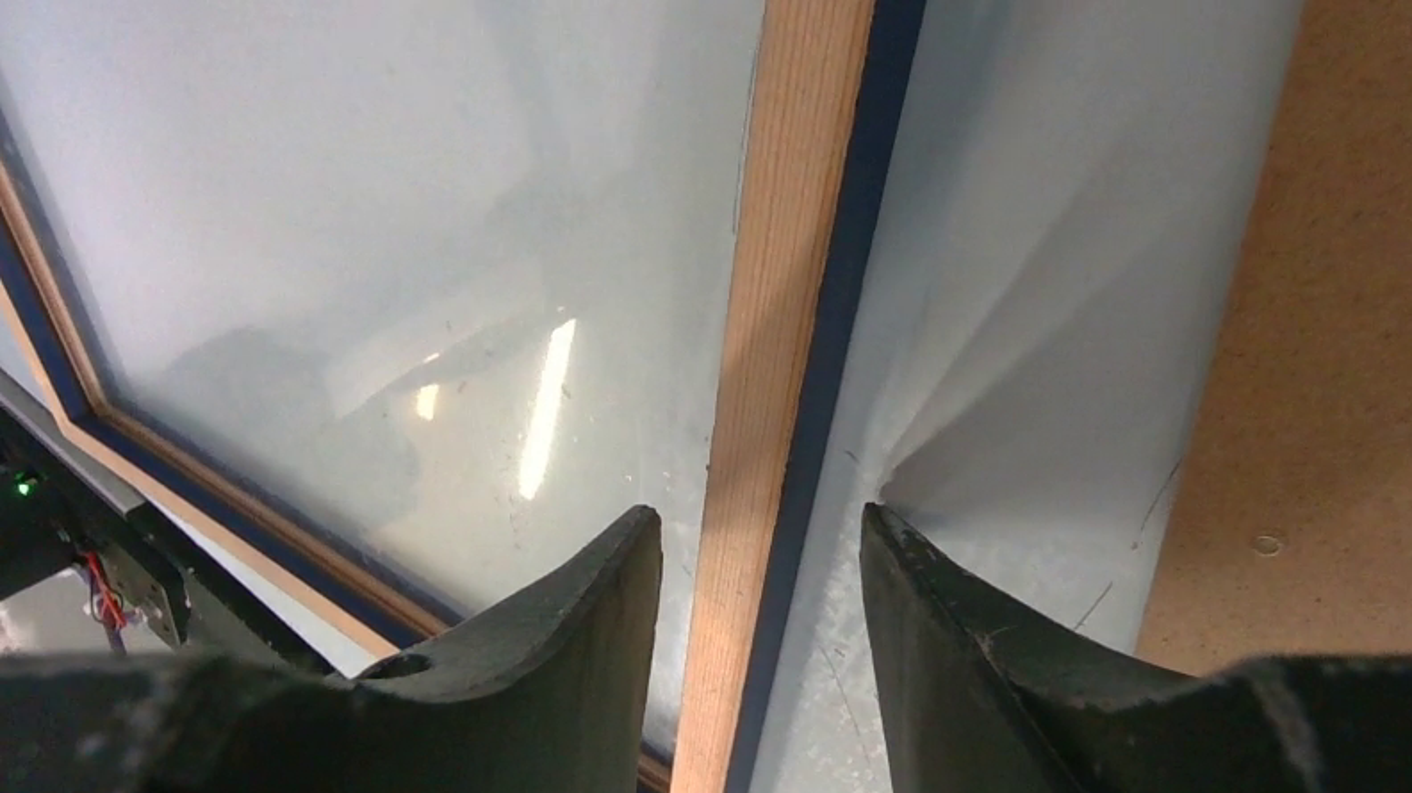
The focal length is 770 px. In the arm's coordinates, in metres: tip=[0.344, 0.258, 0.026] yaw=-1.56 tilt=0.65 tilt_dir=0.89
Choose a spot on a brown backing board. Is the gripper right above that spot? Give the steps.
Brown backing board: pixel (1352, 441)
Where the gripper would land: (759, 519)
Error right in the image: about 0.085 m
Error up in the image: about 0.038 m
Image right, in the arm's axes = (cos(yaw), sin(yaw)) = (cos(-1.56), sin(-1.56)) = (0.011, -1.000)
Image up, in the arm's axes = (-sin(yaw), cos(yaw)) = (1.000, 0.011)
Move = error right * image right + error up * image up = 0.085 * (0.011, -1.000) + 0.038 * (1.000, 0.011) = (0.039, -0.085) m
New position = tip + move = (0.344, 0.258) + (0.039, -0.085) = (0.383, 0.173) m
Length of the move = sqrt(0.039^2 + (-0.085)^2) = 0.094 m
Lined up (within 0.02 m)? 0.094 >= 0.02, so no
